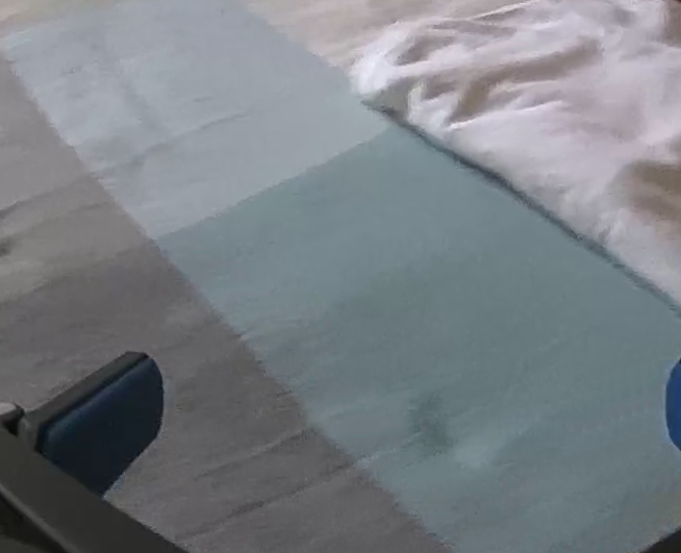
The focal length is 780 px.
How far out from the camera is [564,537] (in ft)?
0.869

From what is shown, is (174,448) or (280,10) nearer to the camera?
(174,448)

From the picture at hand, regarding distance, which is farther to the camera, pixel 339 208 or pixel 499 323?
pixel 339 208

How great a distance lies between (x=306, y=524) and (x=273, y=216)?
16.5cm

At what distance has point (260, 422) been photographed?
298 millimetres

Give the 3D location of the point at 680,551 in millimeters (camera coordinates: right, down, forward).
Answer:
(32, 28, 67)

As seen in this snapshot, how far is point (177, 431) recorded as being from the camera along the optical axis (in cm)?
29.3

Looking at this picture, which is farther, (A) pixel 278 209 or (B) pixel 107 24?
(B) pixel 107 24

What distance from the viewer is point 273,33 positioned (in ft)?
1.682

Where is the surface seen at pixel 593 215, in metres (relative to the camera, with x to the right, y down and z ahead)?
(0.120, -0.028, 0.356)

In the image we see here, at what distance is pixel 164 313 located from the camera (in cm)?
33.3

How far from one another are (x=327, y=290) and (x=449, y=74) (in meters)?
0.155

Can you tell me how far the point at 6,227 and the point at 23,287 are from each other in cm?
4.5

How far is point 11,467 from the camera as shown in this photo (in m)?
0.086

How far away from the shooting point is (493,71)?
0.425 m

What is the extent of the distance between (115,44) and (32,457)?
45.2cm

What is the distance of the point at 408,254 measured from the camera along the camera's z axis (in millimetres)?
367
